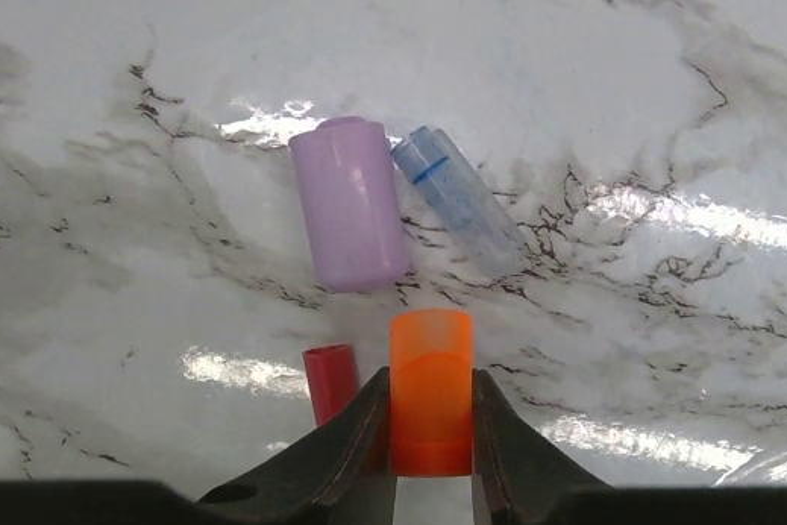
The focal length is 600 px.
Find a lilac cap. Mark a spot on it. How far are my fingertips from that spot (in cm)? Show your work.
Where the fingertips would meet: pixel (434, 385), depth ≈ 14.9 cm
Lilac cap: pixel (343, 163), depth ≈ 14.3 cm
Ahead = object depth - fingertip depth = 14.3 - 14.9 = -0.6 cm
Right of the fingertips ≈ -2.2 cm
Down from the fingertips ≈ -5.4 cm
Distance = sqrt(ahead^2 + right^2 + down^2) = sqrt((-0.6)^2 + (-2.2)^2 + (-5.4)^2) = 5.9 cm
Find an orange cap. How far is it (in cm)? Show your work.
Pixel: (431, 340)
Edge pixels: (431, 310), (431, 475)
Span in the image = 475 - 310 = 165 px
Physical span ≈ 3.6 cm
Depth = focal length * physical span / span in the image = 600 * 3.6 / 165 = 13.1 cm
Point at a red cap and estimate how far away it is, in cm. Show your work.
Pixel: (329, 364)
Edge pixels: (310, 388), (356, 379)
Span in the image = sqrt((356 - 310)^2 + (388 - 379)^2) = 47 px
Physical span ≈ 1.2 cm
Depth = focal length * physical span / span in the image = 600 * 1.2 / 47 = 15.3 cm
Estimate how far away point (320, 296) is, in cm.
16.4
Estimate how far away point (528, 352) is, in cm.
16.9
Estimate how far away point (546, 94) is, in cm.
16.0
